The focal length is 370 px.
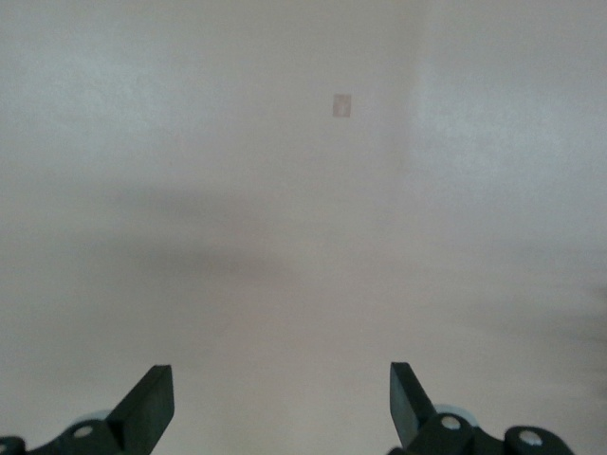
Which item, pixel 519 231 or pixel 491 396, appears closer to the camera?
pixel 519 231

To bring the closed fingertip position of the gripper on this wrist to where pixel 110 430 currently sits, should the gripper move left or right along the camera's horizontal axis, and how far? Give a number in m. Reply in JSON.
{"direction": "left", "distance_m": 0.046}

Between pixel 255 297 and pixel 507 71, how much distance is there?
0.46 metres

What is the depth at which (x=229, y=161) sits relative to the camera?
51.2 centimetres

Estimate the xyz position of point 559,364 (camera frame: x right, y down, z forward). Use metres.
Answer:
(0.374, 0.197, 0.539)

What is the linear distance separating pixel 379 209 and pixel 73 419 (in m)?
0.61

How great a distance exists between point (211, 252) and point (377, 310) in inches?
10.20

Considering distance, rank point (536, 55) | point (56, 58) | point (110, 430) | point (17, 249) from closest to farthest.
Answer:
point (110, 430) < point (536, 55) < point (56, 58) < point (17, 249)

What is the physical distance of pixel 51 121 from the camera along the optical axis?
1.690ft

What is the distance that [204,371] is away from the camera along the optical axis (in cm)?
57.6

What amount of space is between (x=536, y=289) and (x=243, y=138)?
0.47 metres

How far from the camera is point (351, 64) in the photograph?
47.8 centimetres

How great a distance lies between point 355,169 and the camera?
50.3 cm

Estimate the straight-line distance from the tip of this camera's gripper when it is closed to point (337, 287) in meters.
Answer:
0.38

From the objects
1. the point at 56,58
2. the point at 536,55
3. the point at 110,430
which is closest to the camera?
the point at 110,430

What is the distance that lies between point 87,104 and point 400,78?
43.0cm

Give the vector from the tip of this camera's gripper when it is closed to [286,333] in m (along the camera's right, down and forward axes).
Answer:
(-0.019, 0.091, 0.391)

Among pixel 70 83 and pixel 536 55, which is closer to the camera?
pixel 536 55

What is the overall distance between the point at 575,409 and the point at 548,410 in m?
0.04

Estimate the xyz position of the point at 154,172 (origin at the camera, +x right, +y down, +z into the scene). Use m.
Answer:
(-0.217, -0.083, 0.521)

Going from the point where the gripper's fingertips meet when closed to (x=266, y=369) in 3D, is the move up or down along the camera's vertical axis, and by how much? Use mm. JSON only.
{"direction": "down", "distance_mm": 151}

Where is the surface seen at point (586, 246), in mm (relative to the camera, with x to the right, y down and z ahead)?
(388, 21, 505)

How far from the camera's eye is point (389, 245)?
20.50 inches

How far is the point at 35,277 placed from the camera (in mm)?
562

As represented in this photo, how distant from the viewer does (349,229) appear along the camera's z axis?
0.52 meters

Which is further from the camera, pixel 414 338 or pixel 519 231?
pixel 414 338

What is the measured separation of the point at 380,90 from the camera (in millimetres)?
482
